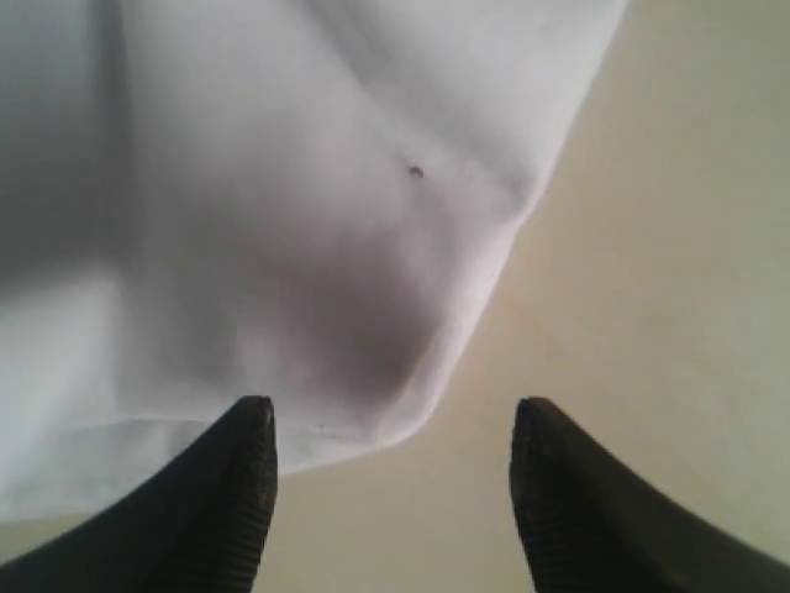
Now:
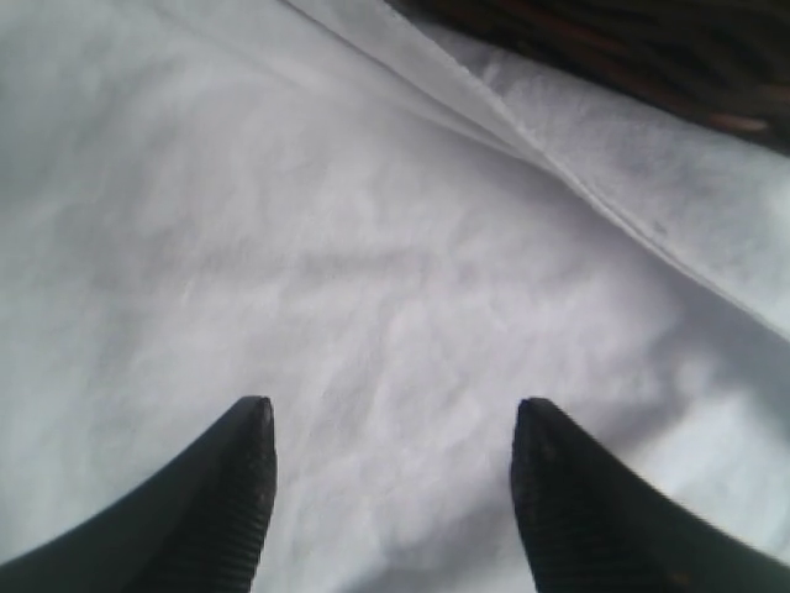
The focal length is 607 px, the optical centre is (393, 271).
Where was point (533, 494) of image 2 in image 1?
on the gripper
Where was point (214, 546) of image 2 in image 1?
on the gripper
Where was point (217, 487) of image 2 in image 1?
on the gripper
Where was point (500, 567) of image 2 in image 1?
out of view
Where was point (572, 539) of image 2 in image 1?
on the gripper
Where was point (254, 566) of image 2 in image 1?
on the gripper
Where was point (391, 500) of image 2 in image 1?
out of view
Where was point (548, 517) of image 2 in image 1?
on the gripper
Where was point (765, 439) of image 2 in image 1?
out of view
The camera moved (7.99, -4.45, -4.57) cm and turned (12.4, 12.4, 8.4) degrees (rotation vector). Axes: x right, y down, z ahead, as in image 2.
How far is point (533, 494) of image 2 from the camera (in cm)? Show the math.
Same point in image 1: it moves with the camera, so can't triangulate
Estimated depth ≈ 10.5 cm
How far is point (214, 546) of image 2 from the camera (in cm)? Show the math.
Same point in image 1: it moves with the camera, so can't triangulate
Estimated depth ≈ 8.3 cm
